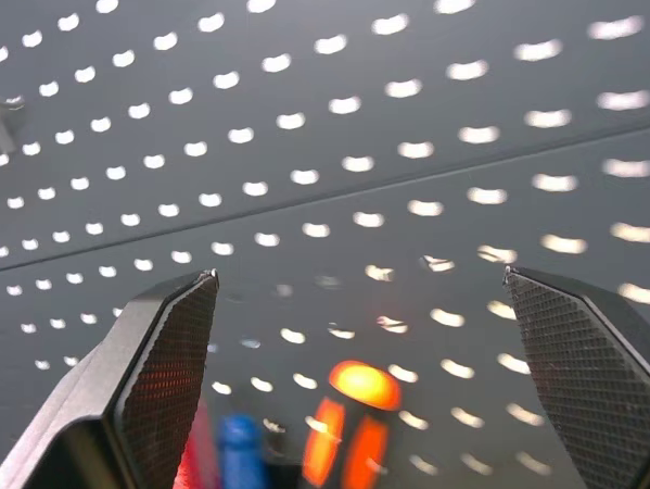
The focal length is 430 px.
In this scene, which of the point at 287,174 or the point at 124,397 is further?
the point at 287,174

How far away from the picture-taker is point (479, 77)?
149 mm

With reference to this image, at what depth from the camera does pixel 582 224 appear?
0.148 metres

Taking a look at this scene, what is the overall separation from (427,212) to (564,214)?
0.159ft

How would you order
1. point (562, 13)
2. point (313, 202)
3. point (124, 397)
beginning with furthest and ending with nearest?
point (313, 202) → point (562, 13) → point (124, 397)

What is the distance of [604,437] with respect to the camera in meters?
0.067

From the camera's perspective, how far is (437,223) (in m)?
0.164

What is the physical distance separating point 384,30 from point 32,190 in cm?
19.3

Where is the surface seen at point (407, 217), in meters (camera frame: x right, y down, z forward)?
(0.032, -0.010, 0.168)

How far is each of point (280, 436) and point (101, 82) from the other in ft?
0.608

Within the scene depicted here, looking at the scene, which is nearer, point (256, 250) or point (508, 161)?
point (508, 161)

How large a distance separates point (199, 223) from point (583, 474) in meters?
0.169

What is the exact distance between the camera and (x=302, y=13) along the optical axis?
16.3cm

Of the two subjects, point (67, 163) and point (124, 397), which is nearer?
point (124, 397)

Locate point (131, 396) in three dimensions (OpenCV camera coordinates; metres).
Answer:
(-0.028, 0.022, 0.061)

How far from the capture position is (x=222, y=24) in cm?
17.3

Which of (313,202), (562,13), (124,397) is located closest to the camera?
(124,397)

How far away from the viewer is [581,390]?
0.073 m

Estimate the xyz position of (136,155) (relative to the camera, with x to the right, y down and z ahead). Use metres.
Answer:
(-0.088, -0.041, 0.199)

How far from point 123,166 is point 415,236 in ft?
0.459

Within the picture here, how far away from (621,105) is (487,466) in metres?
0.147

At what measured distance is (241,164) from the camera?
7.28 inches

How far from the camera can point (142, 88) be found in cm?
19.0
